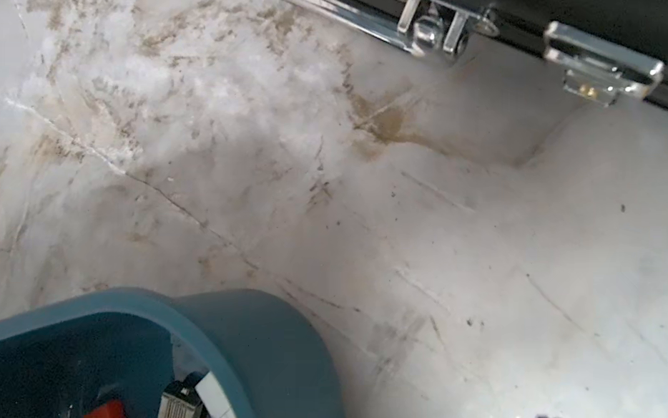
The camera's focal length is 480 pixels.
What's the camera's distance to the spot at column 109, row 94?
24 centimetres.

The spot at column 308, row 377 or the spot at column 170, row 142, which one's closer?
Pretty sure it's the spot at column 308, row 377.

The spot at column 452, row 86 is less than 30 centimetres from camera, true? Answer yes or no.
yes

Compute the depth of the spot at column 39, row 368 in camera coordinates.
24 centimetres.

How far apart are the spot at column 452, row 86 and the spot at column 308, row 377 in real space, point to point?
approx 10 centimetres

